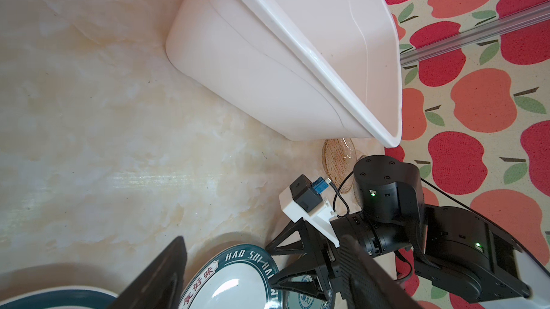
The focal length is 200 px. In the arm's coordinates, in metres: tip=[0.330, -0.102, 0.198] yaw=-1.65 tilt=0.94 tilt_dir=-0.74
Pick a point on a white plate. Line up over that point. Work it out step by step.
White plate: pixel (229, 287)
Spot straight below the gripper: (155, 207)
Error right in the image ≈ 0.104 m
Error up in the image ≈ -0.105 m
Image right, in the arm's axes = (cos(yaw), sin(yaw)) = (cos(-1.65), sin(-1.65)) = (-0.079, -0.997)
Image up, in the arm's axes = (-sin(yaw), cos(yaw)) = (0.997, -0.079)
Move = error right · image right + error up · image up = 0.104 · (-0.079, -0.997) + (-0.105) · (0.997, -0.079) = (-0.113, -0.095) m
Target = tip + move = (0.330, -0.102) + (-0.113, -0.095) = (0.217, -0.197) m
Distance to move = √((-0.113)² + (-0.095)²) = 0.148 m
Lined up to begin with (within 0.02 m)? 0.148 ≥ 0.02, so no
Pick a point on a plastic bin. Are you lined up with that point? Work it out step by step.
Plastic bin: pixel (283, 33)
Spot straight below the gripper: (155, 207)
Error right in the image ≈ 0.029 m
Error up in the image ≈ 0.126 m
Image right, in the arm's axes = (cos(yaw), sin(yaw)) = (cos(-1.65), sin(-1.65)) = (-0.079, -0.997)
Image up, in the arm's axes = (-sin(yaw), cos(yaw)) = (0.997, -0.079)
Move = error right · image right + error up · image up = 0.029 · (-0.079, -0.997) + 0.126 · (0.997, -0.079) = (0.123, -0.039) m
Target = tip + move = (0.330, -0.102) + (0.123, -0.039) = (0.453, -0.141) m
Distance to move = √(0.123² + (-0.039)²) = 0.129 m
Lined up (within 0.02 m)? 0.129 ≥ 0.02, so no
